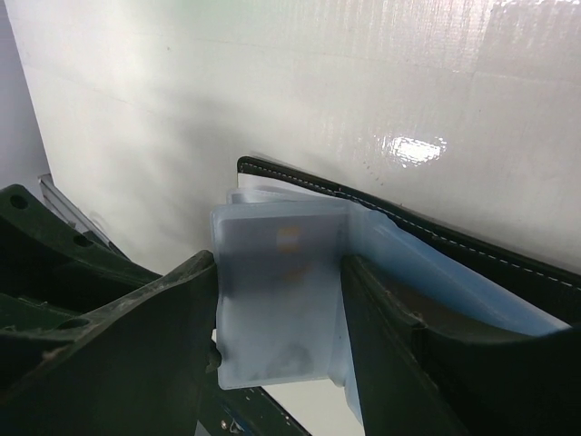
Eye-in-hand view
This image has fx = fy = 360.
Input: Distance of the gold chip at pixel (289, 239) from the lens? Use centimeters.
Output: That's 13.9 cm.
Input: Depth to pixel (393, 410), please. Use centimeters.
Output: Looks like 8.0 cm.
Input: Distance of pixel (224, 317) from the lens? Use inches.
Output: Approximately 5.9 in.
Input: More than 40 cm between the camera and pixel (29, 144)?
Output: yes
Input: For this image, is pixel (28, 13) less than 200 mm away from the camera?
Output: no
